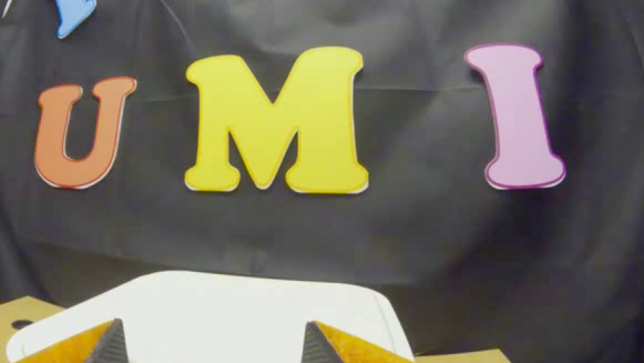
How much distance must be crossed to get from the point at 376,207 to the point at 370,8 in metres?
0.437

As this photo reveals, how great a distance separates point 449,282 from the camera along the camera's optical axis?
58.2 cm

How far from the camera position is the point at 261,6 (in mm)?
653

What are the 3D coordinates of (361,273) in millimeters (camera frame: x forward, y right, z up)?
(599, 76, -178)

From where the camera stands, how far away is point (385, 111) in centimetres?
61.1

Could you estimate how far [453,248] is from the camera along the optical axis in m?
0.580

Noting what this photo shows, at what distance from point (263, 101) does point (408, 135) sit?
27.2cm

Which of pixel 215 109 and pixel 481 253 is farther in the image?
pixel 215 109

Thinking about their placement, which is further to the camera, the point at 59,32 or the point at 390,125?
the point at 59,32

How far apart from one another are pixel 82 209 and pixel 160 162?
23.9 cm

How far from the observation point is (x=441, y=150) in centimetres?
59.1

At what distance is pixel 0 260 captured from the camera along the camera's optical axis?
0.660 metres

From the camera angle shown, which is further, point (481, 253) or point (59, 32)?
point (59, 32)

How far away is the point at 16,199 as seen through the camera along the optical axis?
658 mm

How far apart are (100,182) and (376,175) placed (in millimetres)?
578

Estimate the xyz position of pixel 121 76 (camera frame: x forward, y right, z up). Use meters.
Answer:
(0.681, -0.443, 0.283)

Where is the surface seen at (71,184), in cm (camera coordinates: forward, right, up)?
(66.4, -56.8, -0.7)

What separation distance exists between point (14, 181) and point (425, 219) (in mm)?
963

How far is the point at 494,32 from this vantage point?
1.926ft

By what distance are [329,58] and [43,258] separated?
85.2 cm

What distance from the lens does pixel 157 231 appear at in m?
0.644
